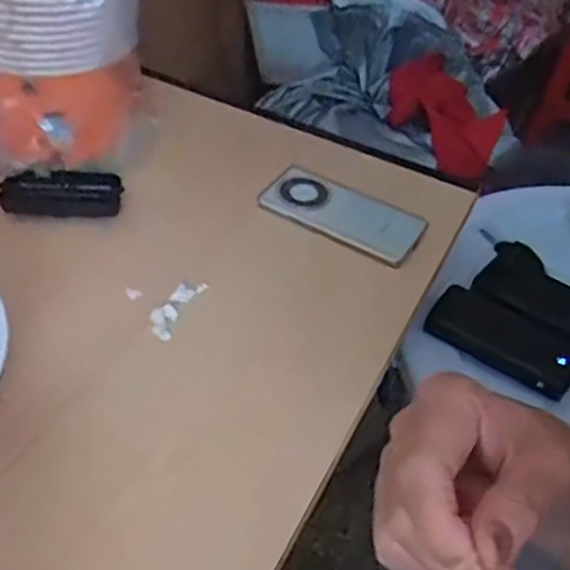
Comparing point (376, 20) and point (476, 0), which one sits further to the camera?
point (476, 0)

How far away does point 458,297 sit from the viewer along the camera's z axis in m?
0.75

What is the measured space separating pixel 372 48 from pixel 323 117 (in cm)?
15.7

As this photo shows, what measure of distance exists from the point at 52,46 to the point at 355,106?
80.0cm

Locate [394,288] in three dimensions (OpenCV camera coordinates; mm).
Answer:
(111, 3, 686)

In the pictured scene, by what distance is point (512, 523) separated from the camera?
9.83 inches

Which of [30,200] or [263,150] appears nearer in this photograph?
[30,200]

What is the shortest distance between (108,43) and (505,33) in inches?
49.01

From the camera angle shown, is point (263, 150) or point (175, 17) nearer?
point (263, 150)

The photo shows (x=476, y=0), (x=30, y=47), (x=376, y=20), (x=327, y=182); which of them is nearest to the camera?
(x=30, y=47)

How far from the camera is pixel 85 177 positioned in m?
0.68

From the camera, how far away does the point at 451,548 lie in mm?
238

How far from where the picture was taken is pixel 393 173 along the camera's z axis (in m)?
0.78

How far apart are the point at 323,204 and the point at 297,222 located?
0.120 feet

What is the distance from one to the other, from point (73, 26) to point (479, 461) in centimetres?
47.2

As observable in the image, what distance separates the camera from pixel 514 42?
1566 mm

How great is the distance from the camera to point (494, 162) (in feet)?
4.72

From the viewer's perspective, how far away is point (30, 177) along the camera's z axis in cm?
67.7

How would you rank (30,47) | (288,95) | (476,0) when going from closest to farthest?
(30,47), (288,95), (476,0)

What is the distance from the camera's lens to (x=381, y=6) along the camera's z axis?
1221 millimetres

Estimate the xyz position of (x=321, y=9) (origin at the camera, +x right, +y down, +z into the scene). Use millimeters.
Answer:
(68, -513, 1274)

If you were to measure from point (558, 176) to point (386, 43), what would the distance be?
4.714ft

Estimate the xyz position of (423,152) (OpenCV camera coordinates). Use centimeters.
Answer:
(26.0, -24.8, 128.4)
